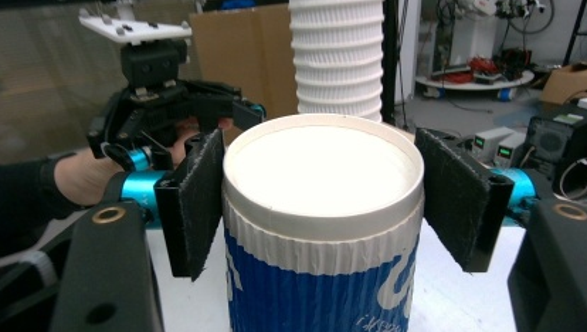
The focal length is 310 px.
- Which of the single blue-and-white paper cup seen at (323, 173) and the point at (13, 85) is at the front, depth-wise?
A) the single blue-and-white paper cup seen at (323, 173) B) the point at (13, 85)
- A
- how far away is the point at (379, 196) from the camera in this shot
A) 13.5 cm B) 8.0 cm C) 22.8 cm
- B
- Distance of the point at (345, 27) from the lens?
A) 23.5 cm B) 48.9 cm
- A
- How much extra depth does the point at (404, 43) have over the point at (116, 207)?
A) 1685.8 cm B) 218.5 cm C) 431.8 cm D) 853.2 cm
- B
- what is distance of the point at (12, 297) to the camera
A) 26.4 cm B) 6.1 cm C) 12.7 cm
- B
